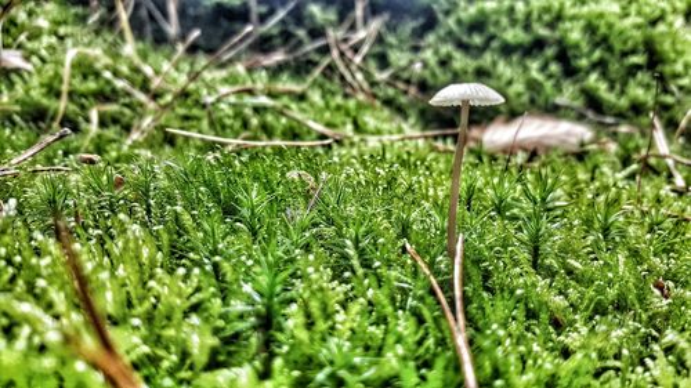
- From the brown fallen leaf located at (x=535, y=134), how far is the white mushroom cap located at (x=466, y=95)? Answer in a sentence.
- The direct distance between the brown fallen leaf located at (x=535, y=134) and the white mushroom cap located at (x=466, y=95) works out to 197 mm.
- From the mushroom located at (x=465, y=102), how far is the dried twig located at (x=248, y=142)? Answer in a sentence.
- The direct distance between the mushroom located at (x=465, y=102) and the dried twig located at (x=248, y=142) works out to 119 mm.
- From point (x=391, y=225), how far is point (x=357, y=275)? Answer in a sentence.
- The direct distance between point (x=391, y=225) and point (x=357, y=275) works out to 29 mm.
